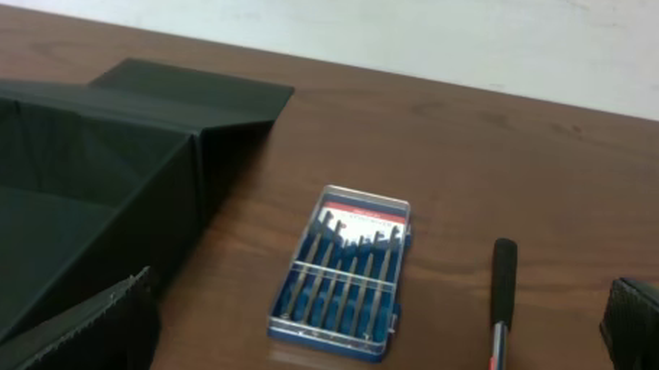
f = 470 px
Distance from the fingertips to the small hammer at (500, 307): 23.9 cm.
